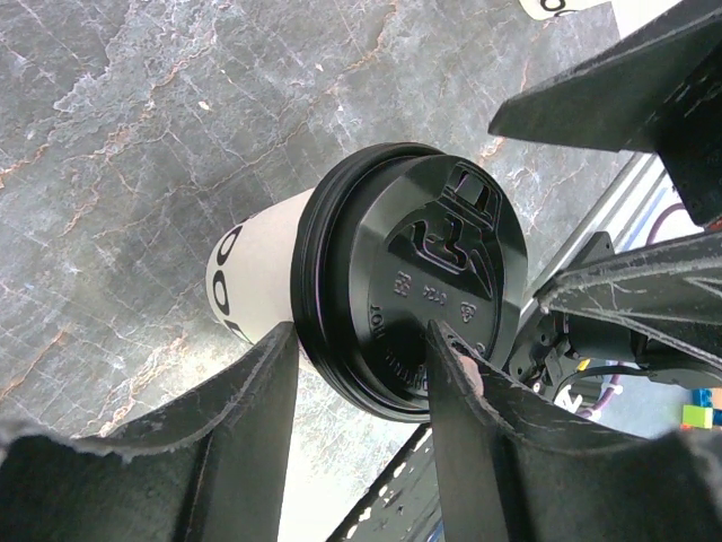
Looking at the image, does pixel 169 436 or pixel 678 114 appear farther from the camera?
pixel 678 114

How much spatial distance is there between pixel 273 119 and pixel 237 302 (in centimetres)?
11.3

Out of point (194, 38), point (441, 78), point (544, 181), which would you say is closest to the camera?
point (194, 38)

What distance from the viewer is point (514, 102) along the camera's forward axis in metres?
0.17

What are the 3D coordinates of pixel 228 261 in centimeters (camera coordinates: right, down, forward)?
(-5.0, -0.4, 18.4)

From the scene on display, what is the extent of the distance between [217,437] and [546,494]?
44 mm

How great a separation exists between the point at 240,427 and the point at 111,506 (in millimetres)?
33

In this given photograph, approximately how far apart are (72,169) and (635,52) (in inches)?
8.20

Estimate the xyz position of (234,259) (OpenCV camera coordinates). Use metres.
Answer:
(-0.047, -0.004, 0.181)

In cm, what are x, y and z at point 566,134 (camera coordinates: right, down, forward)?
(7.8, -5.2, 18.3)

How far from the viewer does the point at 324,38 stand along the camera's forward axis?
0.882 ft

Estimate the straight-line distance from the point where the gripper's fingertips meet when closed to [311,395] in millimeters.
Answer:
126

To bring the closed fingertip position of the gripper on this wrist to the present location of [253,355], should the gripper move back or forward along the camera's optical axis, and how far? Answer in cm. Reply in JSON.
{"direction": "back", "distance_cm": 3.5}

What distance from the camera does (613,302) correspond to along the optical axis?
5.44 inches

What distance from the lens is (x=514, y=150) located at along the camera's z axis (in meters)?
0.39

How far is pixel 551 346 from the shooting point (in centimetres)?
39.7

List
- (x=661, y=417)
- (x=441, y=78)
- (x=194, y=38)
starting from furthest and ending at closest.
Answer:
1. (x=661, y=417)
2. (x=441, y=78)
3. (x=194, y=38)

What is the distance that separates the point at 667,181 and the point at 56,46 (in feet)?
2.08

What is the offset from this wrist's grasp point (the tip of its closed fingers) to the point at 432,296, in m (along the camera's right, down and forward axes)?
(0.022, -0.011, 0.002)

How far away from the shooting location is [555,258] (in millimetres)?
423

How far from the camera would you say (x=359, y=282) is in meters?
0.13

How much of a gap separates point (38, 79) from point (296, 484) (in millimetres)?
217

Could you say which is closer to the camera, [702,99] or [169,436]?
[169,436]

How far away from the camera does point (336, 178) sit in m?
0.14

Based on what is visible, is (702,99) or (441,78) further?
(441,78)

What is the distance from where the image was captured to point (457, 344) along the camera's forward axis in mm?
121

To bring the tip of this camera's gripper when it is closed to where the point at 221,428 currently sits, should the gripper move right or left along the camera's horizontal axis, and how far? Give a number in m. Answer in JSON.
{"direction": "left", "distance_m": 0.021}
